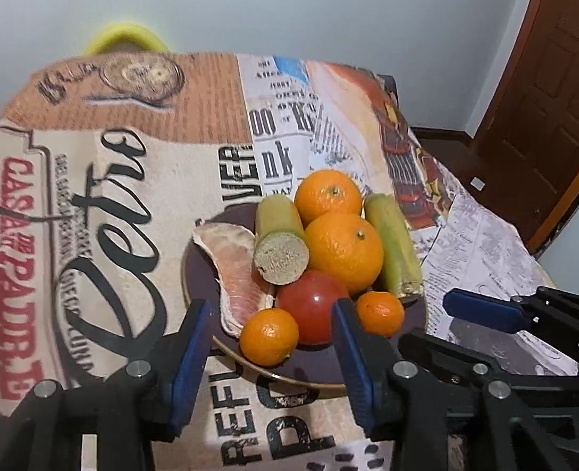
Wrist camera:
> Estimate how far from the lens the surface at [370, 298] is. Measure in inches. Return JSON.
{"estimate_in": 8.5}
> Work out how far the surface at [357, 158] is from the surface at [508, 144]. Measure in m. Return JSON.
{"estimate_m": 1.910}
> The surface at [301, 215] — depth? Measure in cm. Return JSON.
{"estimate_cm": 28.5}
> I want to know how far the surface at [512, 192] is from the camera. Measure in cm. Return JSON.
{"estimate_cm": 172.8}
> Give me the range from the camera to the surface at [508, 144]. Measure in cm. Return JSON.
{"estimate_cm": 168.3}
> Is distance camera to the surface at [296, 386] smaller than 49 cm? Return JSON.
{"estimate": true}
